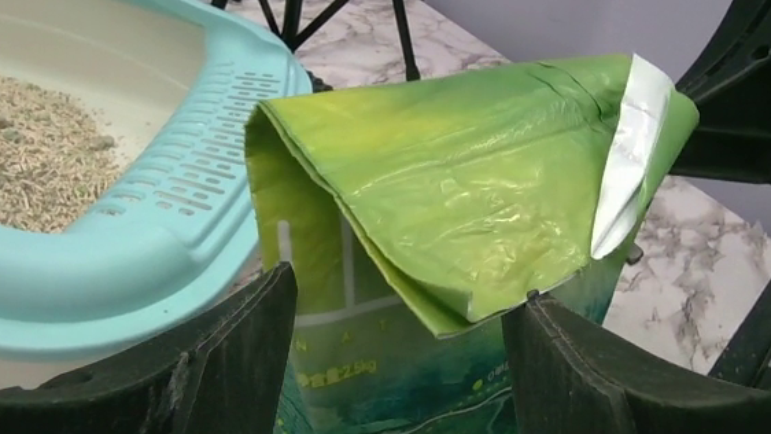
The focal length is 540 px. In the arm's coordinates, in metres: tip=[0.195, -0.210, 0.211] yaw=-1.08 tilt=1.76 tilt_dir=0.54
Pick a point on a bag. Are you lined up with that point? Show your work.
Bag: pixel (425, 202)
Spot straight below the gripper: (396, 283)
Offset right in the picture ≈ -0.001 m
Offset up in the picture ≈ -0.004 m
Picture right, in the arm's axes = (cos(yaw), sin(yaw)) = (cos(-1.08), sin(-1.08)) = (0.471, -0.882)
Picture up, in the arm's axes = (-sin(yaw), cos(yaw)) = (0.882, 0.471)
Move = offset right · picture right + offset up · picture up = -0.001 · (0.471, -0.882) + (-0.004) · (0.882, 0.471) = (-0.004, -0.001) m
Goal = tip + move = (0.195, -0.210) + (-0.004, -0.001) = (0.191, -0.211) m
Distance to move = √((-0.004)² + (-0.001)²) = 0.004 m
Lined up (within 0.02 m)? 0.004 < 0.02, so yes
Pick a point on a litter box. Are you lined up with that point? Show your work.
Litter box: pixel (173, 72)
Spot straight below the gripper: (396, 283)
Offset right in the picture ≈ -0.172 m
Offset up in the picture ≈ 0.327 m
Picture right, in the arm's axes = (cos(yaw), sin(yaw)) = (cos(-1.08), sin(-1.08)) = (0.471, -0.882)
Picture up, in the arm's axes = (-sin(yaw), cos(yaw)) = (0.882, 0.471)
Move = offset right · picture right + offset up · picture up = -0.172 · (0.471, -0.882) + 0.327 · (0.882, 0.471) = (0.207, 0.306) m
Goal = tip + move = (0.195, -0.210) + (0.207, 0.306) = (0.402, 0.096) m
Distance to move = √(0.207² + 0.306²) = 0.369 m
Lined up (within 0.02 m)? 0.369 ≥ 0.02, so no
